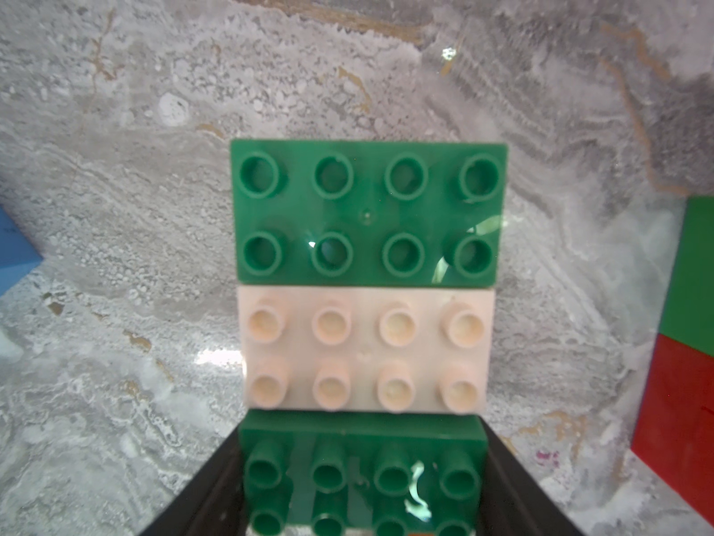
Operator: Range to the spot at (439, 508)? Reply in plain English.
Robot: Roughly 7.1 centimetres.
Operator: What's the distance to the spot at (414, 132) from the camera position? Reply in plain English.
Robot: It's roughly 10.3 centimetres from the lens.
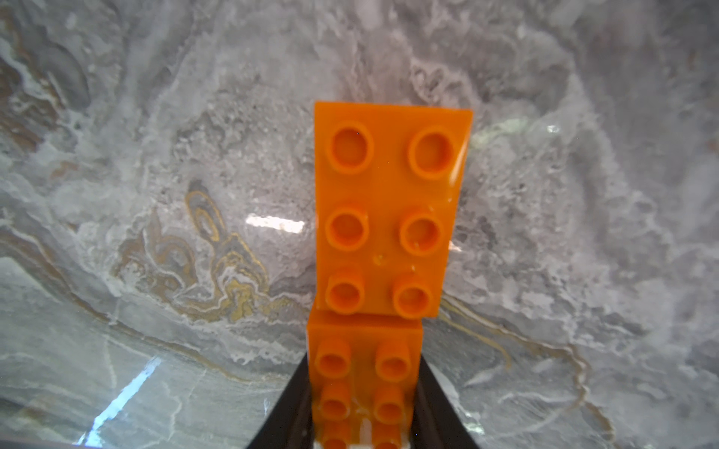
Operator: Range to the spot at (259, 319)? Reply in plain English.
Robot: Roughly 9.4 centimetres.
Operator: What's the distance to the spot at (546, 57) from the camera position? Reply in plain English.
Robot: It's roughly 6.2 centimetres from the lens.
